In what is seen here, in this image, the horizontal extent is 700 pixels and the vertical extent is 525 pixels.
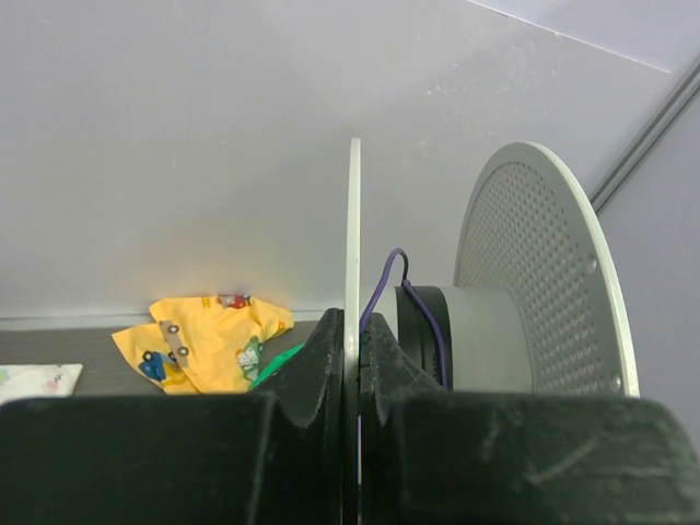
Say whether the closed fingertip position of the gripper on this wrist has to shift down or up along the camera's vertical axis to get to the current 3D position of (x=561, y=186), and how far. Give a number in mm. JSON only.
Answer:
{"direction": "up", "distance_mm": 42}

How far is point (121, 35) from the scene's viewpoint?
19.81 inches

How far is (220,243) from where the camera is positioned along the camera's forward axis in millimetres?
747

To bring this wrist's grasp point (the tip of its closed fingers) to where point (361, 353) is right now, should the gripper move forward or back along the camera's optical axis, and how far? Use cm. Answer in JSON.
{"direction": "back", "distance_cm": 4.4}

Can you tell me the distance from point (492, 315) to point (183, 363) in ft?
2.148

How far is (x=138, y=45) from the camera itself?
0.514 m

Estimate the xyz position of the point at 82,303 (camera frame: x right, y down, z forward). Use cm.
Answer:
(-42.3, 6.5, 75.0)

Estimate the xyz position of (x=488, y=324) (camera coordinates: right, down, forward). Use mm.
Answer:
(52, 23, 176)

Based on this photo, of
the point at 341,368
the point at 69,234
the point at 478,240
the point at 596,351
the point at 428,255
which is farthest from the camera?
the point at 428,255

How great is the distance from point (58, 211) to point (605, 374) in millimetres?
688

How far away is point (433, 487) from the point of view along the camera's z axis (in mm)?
29

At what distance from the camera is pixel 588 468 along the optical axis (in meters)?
0.030

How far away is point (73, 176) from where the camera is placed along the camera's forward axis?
0.601 metres

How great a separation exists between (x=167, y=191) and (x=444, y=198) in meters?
0.448

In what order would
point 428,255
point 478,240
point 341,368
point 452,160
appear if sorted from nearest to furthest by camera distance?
point 341,368
point 478,240
point 452,160
point 428,255

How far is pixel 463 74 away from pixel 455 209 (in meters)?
0.256

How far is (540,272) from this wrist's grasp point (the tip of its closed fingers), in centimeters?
6.5

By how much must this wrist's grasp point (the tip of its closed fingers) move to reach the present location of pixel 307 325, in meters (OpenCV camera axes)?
(-0.079, 0.099, 0.739)

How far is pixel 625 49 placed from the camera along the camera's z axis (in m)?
0.702

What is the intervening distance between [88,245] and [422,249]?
0.560m

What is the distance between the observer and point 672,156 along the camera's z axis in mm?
805

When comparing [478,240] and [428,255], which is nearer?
[478,240]

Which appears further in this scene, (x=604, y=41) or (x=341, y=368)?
(x=604, y=41)

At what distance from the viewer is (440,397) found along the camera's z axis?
1.31 inches

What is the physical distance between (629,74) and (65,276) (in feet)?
3.037

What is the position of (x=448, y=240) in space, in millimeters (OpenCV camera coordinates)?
(190, -43, 902)

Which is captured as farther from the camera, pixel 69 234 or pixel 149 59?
pixel 69 234
